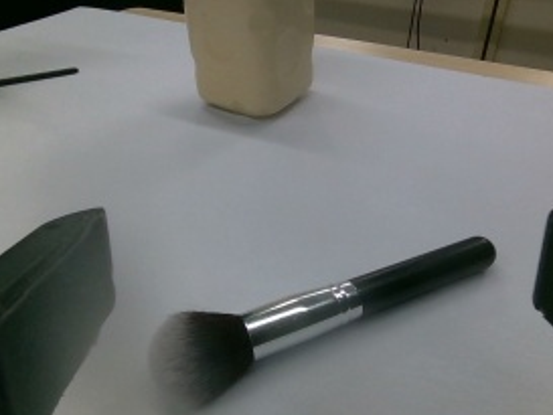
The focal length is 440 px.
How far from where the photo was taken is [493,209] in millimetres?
255

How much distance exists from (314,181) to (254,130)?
0.082m

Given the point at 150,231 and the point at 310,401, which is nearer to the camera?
the point at 310,401

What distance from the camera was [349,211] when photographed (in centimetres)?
25.9

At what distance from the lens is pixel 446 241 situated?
0.235 m

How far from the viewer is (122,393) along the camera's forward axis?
0.579ft

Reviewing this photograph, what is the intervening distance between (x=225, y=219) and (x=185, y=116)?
0.142 metres

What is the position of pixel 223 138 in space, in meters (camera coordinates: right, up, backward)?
(-0.039, 0.052, -0.332)

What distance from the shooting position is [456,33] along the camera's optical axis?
138.9 centimetres

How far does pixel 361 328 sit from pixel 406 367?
0.024 meters

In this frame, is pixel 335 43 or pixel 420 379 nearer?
pixel 420 379

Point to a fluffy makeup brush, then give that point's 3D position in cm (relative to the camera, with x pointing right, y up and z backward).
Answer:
(331,300), at (2.3, -3.9, -18.7)

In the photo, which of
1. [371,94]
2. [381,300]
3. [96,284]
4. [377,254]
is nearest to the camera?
[96,284]

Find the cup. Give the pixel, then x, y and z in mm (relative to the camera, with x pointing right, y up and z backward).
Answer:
(250, 33), at (-18, 122, -303)

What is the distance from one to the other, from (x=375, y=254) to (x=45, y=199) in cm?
20.7

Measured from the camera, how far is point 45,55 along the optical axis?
497mm

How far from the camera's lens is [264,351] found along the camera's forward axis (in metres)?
0.176

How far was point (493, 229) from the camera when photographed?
0.241m

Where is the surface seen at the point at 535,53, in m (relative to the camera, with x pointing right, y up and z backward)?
(0.798, 0.474, -1.318)
